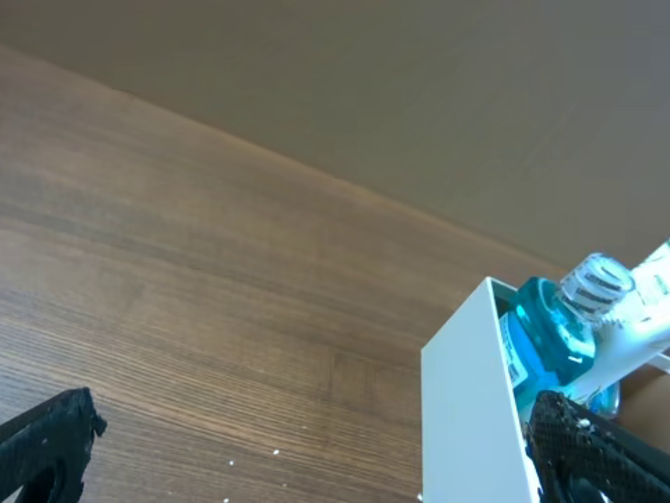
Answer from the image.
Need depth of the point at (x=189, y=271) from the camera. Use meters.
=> Somewhere near 0.377 m.
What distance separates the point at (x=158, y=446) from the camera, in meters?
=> Roughly 0.267 m from the viewpoint.
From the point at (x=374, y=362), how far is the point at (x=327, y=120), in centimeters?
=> I get 30.1 cm.
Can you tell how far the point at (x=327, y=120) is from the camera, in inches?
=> Estimated at 21.5 in.
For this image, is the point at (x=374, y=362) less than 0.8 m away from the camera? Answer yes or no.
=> Yes
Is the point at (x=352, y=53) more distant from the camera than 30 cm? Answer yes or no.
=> Yes
